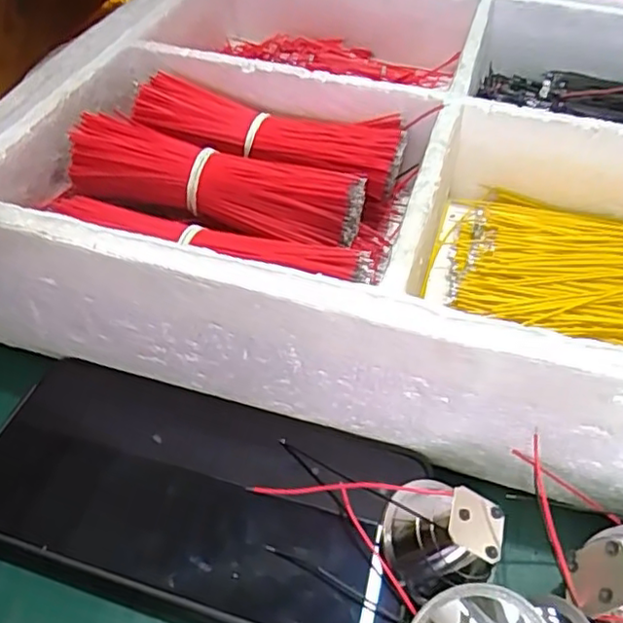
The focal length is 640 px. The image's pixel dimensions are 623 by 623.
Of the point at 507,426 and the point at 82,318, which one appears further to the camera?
the point at 82,318

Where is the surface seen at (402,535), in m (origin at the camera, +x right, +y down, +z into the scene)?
(0.031, 0.076, 0.216)

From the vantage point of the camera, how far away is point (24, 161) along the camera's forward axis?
28.0cm

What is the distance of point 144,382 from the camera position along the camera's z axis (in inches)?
10.71

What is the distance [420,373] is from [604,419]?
59 millimetres

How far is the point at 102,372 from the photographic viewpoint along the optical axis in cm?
27.5

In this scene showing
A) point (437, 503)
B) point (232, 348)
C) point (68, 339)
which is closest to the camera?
point (437, 503)

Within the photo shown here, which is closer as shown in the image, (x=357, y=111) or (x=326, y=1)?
(x=357, y=111)

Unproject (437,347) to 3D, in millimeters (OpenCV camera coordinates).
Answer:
(40, 11, 201)

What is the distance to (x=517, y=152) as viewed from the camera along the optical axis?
30.5cm

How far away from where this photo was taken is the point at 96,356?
27.1 centimetres

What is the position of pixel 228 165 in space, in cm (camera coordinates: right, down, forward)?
(-3.7, -6.5, 28.6)

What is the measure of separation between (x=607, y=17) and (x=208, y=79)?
0.243m

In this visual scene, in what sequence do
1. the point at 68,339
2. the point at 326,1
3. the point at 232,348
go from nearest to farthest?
the point at 232,348 → the point at 68,339 → the point at 326,1

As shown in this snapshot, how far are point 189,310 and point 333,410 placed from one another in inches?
2.63

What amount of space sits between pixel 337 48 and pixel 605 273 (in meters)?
0.249

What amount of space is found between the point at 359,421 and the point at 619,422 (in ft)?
0.297

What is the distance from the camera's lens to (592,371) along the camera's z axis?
0.621ft

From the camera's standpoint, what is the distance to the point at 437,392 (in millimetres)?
218

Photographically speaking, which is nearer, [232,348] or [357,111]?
[232,348]

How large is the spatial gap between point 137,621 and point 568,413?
158 mm

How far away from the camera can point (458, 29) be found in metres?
0.426

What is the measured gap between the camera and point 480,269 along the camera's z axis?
27.4 cm
